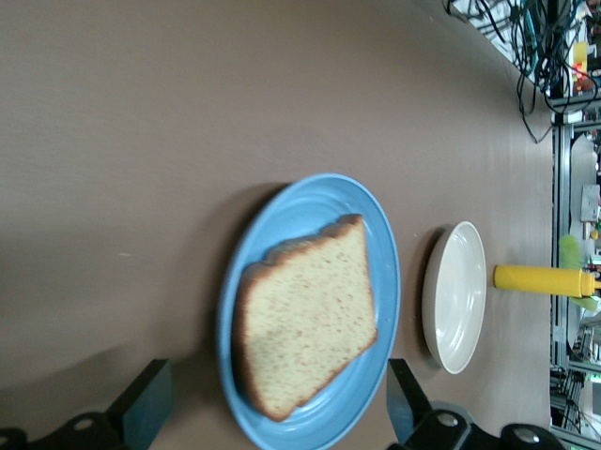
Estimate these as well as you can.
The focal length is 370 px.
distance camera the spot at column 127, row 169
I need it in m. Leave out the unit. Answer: 0.18
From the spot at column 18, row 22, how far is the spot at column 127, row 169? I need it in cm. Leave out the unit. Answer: 7
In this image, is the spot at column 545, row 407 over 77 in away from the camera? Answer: No
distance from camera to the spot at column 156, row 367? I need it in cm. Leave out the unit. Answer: 14
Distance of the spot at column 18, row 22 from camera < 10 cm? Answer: No
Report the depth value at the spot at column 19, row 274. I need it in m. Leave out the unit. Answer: 0.15
